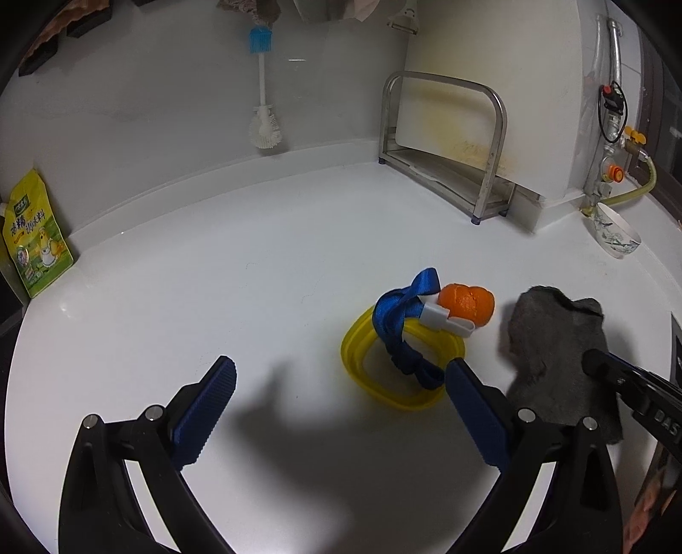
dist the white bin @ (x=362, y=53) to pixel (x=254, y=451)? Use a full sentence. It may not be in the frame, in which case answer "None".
None
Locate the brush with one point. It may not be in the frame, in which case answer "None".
(x=264, y=107)
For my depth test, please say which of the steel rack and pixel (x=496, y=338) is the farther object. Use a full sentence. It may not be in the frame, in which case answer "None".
Of the steel rack and pixel (x=496, y=338), the camera is farther from the steel rack.
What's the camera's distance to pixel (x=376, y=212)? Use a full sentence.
Looking through the camera, pixel (x=376, y=212) is about 29.6 centimetres away.
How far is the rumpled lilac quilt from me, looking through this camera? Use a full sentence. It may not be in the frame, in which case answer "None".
None
